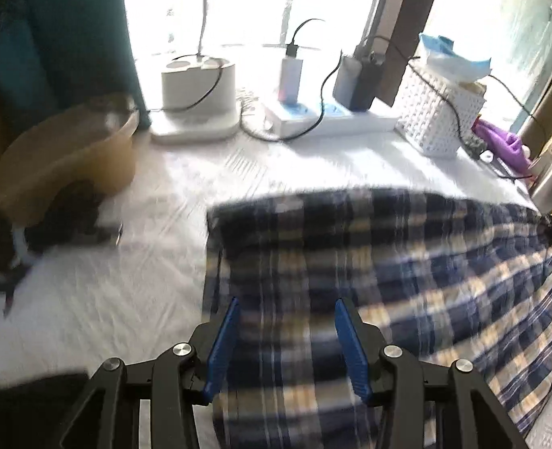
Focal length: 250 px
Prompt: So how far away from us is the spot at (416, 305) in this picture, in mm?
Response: It's roughly 131 millimetres from the lens.

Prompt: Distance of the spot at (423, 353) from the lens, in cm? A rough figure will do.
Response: Maybe 11 centimetres.

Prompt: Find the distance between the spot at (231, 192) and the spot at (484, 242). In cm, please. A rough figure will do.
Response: roughly 23 centimetres

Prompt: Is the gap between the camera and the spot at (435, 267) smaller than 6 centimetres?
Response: nope

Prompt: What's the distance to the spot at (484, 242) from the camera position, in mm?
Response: Depth: 167 millimetres.

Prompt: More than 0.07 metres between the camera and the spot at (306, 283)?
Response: yep

